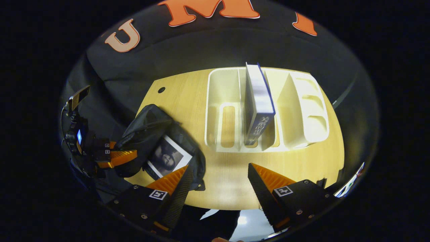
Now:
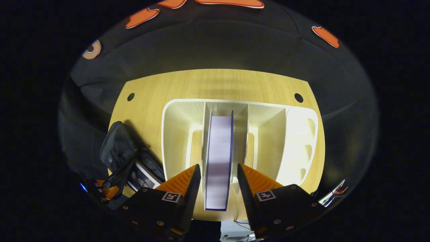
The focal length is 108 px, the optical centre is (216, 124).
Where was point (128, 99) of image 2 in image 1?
[159, 92]
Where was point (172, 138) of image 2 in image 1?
[212, 100]
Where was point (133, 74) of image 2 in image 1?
[163, 73]
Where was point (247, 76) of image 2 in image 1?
hidden
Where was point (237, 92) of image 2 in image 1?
hidden
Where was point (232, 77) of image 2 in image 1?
hidden
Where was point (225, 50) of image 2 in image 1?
[242, 50]
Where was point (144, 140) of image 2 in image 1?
[176, 119]
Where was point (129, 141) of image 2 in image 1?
[161, 117]
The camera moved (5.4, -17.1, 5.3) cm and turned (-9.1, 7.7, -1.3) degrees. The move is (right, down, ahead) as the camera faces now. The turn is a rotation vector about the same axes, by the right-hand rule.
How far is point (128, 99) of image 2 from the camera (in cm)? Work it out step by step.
In image 1: (159, 92)
Lens distortion: too large to triangulate
Depth ≈ 43.8 cm
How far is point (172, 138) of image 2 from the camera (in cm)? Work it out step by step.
In image 1: (212, 100)
Lens distortion: too large to triangulate
Depth ≈ 24.3 cm
